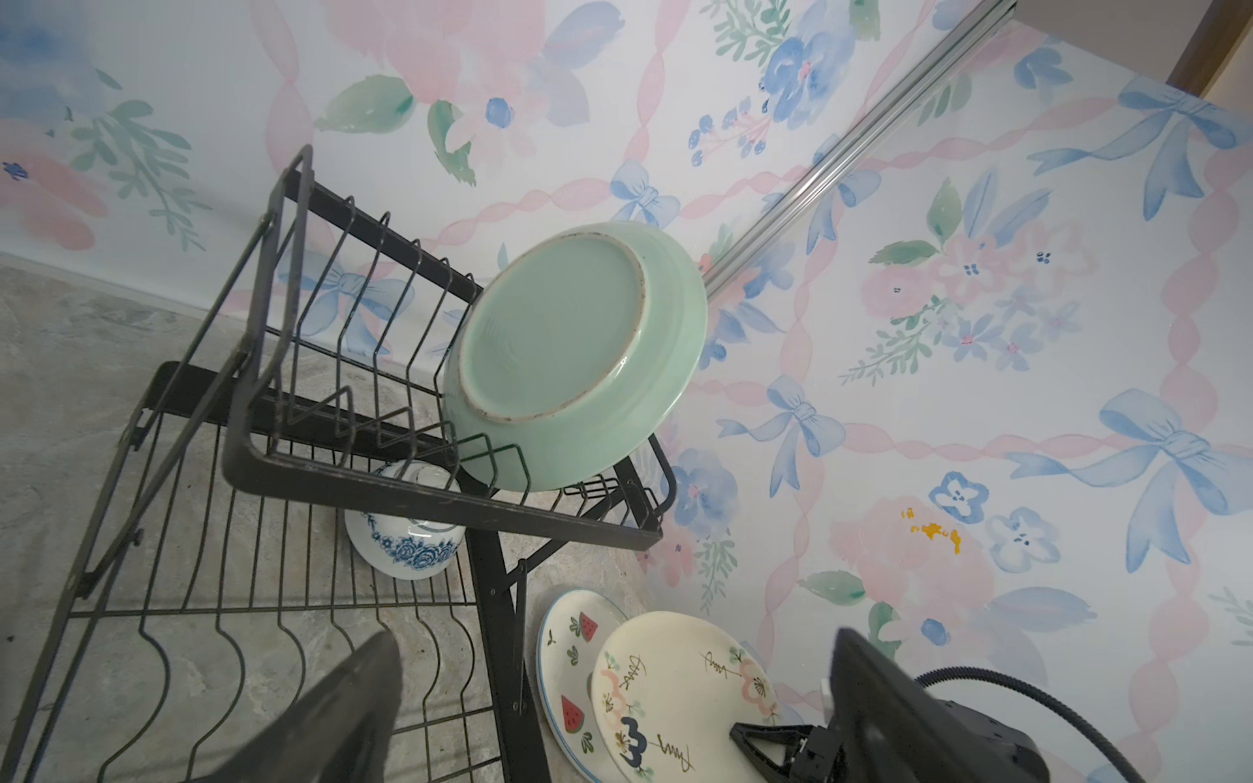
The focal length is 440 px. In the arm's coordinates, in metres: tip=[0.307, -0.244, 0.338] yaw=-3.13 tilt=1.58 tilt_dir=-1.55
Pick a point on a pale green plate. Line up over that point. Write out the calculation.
Pale green plate: at (576, 349)
Going straight down, the gripper lands: below the picture
Offset right in the picture ≈ -0.014 m
Offset up in the picture ≈ 0.184 m
Picture right, in the arm's axes = (cos(yaw), sin(yaw)) = (cos(-3.13), sin(-3.13)) = (-1.000, -0.012)
Picture up, in the arm's axes = (-sin(yaw), cos(yaw)) = (0.012, -1.000)
Move = offset right * picture right + offset up * picture up = -0.014 * (-1.000, -0.012) + 0.184 * (0.012, -1.000) = (0.016, -0.184) m
Target = tip + move = (0.307, -0.244) + (0.016, -0.184) = (0.323, -0.428) m
Distance to move = sqrt(0.016^2 + (-0.184)^2) = 0.185 m
Lined up before the move (within 0.02 m)? 0.185 >= 0.02, so no
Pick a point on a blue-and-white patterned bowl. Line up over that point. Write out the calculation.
Blue-and-white patterned bowl: at (406, 547)
Going straight down, the gripper lands: below the picture
Offset right in the picture ≈ 0.007 m
Offset up in the picture ≈ 0.237 m
Picture right, in the arm's axes = (cos(yaw), sin(yaw)) = (cos(-3.13), sin(-3.13)) = (-1.000, -0.012)
Picture up, in the arm's axes = (-sin(yaw), cos(yaw)) = (0.012, -1.000)
Move = offset right * picture right + offset up * picture up = 0.007 * (-1.000, -0.012) + 0.237 * (0.012, -1.000) = (-0.004, -0.237) m
Target = tip + move = (0.307, -0.244) + (-0.004, -0.237) = (0.303, -0.481) m
Distance to move = sqrt((-0.004)^2 + (-0.237)^2) = 0.237 m
Lined up before the move (within 0.02 m)? 0.237 >= 0.02, so no
